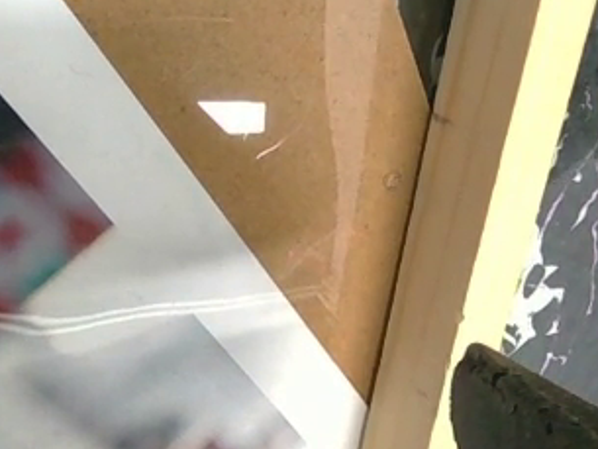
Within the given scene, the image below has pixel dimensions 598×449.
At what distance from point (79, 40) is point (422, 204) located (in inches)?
3.16

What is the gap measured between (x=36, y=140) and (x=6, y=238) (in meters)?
0.018

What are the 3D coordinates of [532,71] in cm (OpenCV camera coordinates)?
(4.2, -2.8, 16.0)

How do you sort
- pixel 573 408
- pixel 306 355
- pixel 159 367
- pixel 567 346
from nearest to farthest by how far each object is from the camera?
pixel 573 408 → pixel 159 367 → pixel 306 355 → pixel 567 346

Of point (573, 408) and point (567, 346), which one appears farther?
point (567, 346)

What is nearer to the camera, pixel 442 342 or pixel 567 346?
pixel 442 342

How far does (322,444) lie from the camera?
0.205 m

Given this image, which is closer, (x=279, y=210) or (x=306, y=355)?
(x=279, y=210)

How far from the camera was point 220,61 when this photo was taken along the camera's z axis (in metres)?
0.148

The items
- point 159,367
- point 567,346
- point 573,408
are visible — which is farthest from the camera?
point 567,346

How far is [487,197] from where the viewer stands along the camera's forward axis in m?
0.169

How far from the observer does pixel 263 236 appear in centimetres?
16.9

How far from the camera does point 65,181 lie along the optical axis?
0.141 meters

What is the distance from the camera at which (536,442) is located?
0.110 meters

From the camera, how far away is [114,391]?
165mm

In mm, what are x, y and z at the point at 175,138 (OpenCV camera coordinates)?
(-22, -15, 149)

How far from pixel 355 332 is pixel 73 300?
0.230 feet

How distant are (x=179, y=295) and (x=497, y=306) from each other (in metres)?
0.069

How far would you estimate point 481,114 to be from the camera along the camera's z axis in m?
0.167

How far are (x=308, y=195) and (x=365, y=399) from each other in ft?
0.201

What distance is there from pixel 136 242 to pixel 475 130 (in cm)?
6.9

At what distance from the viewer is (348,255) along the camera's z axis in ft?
0.603

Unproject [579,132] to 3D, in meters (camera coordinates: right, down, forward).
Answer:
(0.067, -0.022, 0.212)
